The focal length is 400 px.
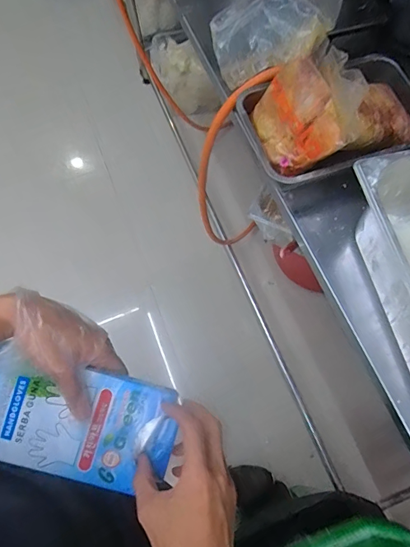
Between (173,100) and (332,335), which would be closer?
(332,335)

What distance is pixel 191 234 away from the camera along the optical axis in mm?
2451

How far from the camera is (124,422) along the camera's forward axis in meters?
0.42

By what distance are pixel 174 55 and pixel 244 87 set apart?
124.0 centimetres

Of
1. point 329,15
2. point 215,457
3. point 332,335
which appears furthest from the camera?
point 332,335

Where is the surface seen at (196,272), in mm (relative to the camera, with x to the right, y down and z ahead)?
(-51, -8, 2377)

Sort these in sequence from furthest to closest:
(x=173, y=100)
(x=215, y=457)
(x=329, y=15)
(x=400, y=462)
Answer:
(x=173, y=100) > (x=400, y=462) > (x=329, y=15) > (x=215, y=457)

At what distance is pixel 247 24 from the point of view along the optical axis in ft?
1.77

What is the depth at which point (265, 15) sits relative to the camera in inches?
21.13

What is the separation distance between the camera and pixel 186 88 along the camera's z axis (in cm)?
178.0

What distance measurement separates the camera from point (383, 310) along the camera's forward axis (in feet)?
1.98

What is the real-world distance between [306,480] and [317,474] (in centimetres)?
4.2

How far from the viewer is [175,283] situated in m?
2.42

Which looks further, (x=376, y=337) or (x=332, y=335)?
(x=332, y=335)

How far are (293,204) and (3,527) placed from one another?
64.0 centimetres

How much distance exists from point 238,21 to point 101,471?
1.892 ft

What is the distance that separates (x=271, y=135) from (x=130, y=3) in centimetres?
165.8

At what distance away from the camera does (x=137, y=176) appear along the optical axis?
98.53 inches

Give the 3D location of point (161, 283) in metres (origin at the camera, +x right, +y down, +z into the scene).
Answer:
(-0.265, 0.063, 2.406)

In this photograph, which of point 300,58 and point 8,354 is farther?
point 300,58

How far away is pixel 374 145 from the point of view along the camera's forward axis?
67.1cm

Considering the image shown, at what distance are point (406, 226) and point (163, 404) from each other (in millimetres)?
512

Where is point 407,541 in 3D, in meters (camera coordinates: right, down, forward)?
(0.327, 0.431, 0.640)
